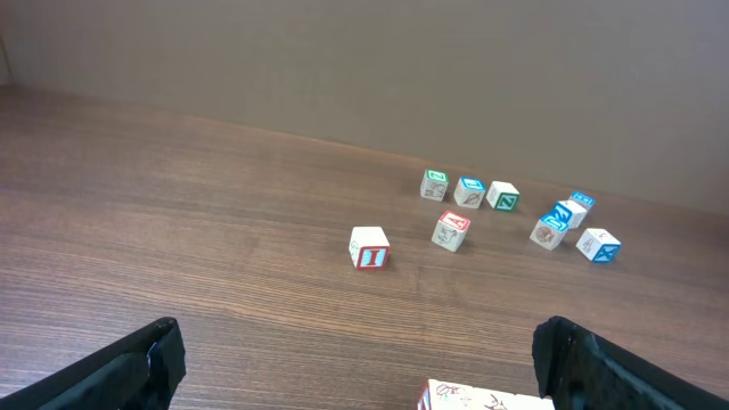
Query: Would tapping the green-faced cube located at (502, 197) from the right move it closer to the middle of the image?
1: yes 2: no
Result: 1
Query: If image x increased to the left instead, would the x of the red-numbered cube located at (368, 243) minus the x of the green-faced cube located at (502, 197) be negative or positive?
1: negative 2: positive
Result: 2
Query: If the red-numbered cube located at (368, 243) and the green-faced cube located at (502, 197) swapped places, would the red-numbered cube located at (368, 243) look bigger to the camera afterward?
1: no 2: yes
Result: 1
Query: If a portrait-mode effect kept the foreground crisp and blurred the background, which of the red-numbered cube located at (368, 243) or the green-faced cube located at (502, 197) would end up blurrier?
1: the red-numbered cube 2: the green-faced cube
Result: 2
